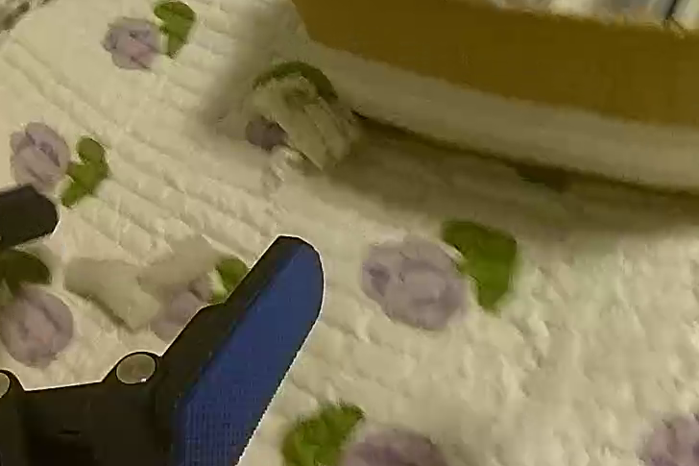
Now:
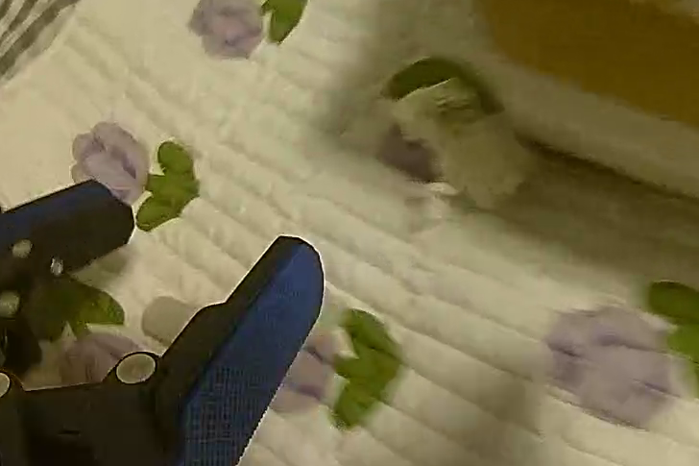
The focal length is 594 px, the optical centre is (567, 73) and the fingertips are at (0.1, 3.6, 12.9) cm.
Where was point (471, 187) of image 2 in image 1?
[311, 154]
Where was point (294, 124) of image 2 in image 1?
[182, 117]
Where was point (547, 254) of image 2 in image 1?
[367, 202]
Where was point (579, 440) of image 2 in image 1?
[387, 341]
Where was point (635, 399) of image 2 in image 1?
[432, 309]
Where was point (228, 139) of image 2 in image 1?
[132, 132]
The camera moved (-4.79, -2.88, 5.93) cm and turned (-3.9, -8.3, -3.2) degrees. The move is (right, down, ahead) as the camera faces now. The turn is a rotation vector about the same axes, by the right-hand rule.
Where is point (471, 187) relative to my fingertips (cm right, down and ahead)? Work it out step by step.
In image 1: (311, 154)
Lens distortion: noticeable, but triangulation still works here
Corrected for the turn = (311, 154) rotated by (3.9, 8.3, 3.2) degrees = (406, 99)
Disparity in y = 99 − 187 = -88 px
Pixels from centre = 99 − 73 = 26 px
Depth = (focal length × move down − pixels from centre × move ahead) / disparity = (594 × (-2.88) − 26 × 5.93) / (-88) = (-1710.72 − 154.18) / (-88) = -1864.9 / (-88) = 21.2 cm
Right of the camera = (x − centre x) × depth / focal length = (471 − 567) × 21.2 / 594 = -3.4 cm
Down from the camera = (y − centre y) × depth / focal length = (187 − 73) × 21.2 / 594 = 4.1 cm
From the fingertips = (right, down, depth) − fingertips = (-3.4, 4.1, 21.2) − (0.1, 3.6, 12.9) = (-3.5, 0.5, 8.3) cm
Is that point where the fingertips would close? no
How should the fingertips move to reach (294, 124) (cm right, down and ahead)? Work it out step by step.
In image 1: (182, 117)
Lens distortion: noticeable, but triangulation still works here
Corrected for the turn = (182, 117) rotated by (3.9, 8.3, 3.2) degrees = (294, 57)
Disparity in y = 57 − 124 = -67 px
Pixels from centre = 57 − 73 = -16 px
Depth = (focal length × move down − pixels from centre × move ahead) / disparity = (594 × (-2.88) − (-16) × 5.93) / (-67) = (-1710.72 − (-94.88)) / (-67) = -1615.84 / (-67) = 24.1 cm
Right of the camera ≈ -12.1 cm
Down from the camera ≈ 2.3 cm
From the fingertips = (right, down, depth) − fingertips = (-12.1, 2.3, 24.1) − (0.1, 3.6, 12.9) = (-12.2, -1.3, 11.2) cm
Is that point where the fingertips would close? no
